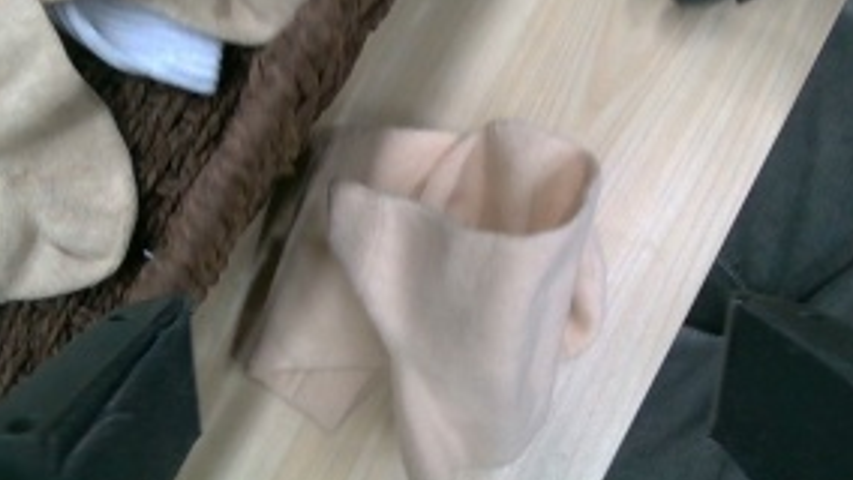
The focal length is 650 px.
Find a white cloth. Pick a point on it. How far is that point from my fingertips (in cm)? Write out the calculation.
Where the fingertips would meet: pixel (449, 328), depth ≈ 11.4 cm
White cloth: pixel (142, 43), depth ≈ 19.2 cm
Forward = object depth − fingertip depth = 19.2 − 11.4 = 7.8 cm
Right of the fingertips ≈ -8.4 cm
Down from the fingertips ≈ -7.9 cm
Distance = √(forward² + right² + down²) = √(7.8² + (-8.4)² + (-7.9)²) = 13.9 cm
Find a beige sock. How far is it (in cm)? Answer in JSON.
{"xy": [10, 169], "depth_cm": 18.8}
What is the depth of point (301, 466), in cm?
21.8
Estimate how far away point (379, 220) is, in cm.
17.3
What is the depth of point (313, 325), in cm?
21.7
